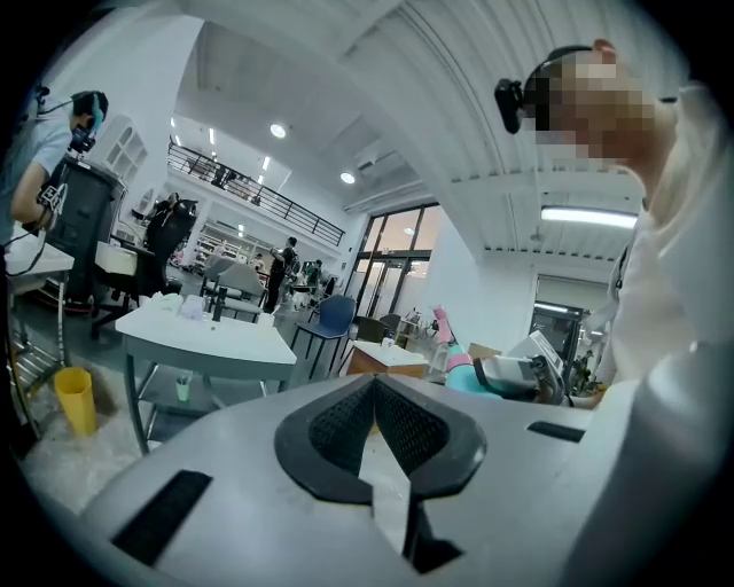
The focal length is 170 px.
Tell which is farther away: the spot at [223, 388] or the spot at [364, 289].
spot at [364, 289]

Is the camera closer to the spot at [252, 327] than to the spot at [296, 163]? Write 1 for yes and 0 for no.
1

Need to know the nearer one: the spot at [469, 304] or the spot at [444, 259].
spot at [469, 304]

